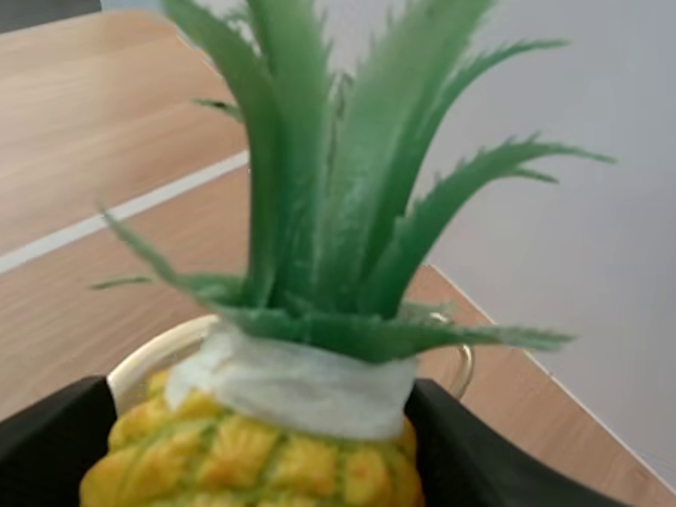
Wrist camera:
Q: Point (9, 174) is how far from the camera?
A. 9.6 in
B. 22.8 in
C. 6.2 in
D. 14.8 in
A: D
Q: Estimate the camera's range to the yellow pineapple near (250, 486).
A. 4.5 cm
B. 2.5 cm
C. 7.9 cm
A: C
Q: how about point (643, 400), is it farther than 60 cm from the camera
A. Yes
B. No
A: B
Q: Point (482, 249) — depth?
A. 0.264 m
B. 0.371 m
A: B
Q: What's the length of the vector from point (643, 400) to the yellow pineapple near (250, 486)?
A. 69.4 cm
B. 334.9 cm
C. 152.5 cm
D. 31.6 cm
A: D
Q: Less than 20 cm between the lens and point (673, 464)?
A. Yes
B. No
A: B
